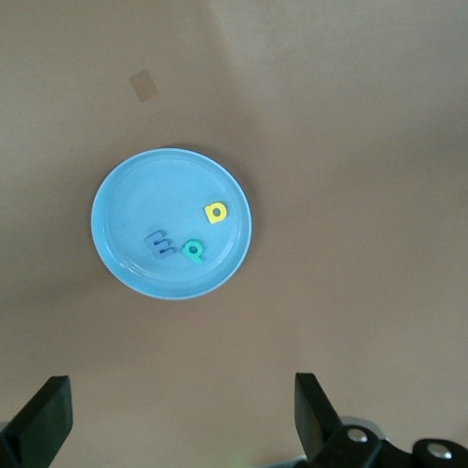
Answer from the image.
For the fingers to line up with the blue plate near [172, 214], the hand should shift 3.7 cm to the left.
Viewed through the wrist-mounted camera, the blue plate is displaced vertically from the gripper's boresight by 6.4 cm up.
